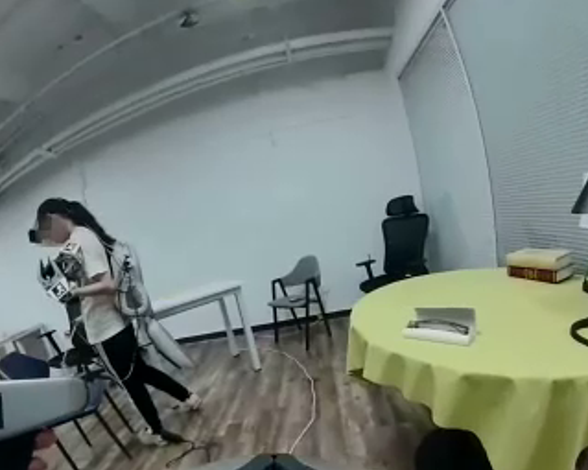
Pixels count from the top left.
How much distance separates the camera from the table at pixel (517, 389), in metres? Leave out the unit. (Use n/a if it's out of view.)
0.38
how far away is the spot at pixel (235, 93) from the camera in this shot
Give it in metres. Leave out the unit.
3.14
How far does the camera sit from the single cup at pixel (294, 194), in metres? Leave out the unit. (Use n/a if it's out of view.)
n/a
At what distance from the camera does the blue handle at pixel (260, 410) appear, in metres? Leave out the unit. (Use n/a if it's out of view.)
n/a
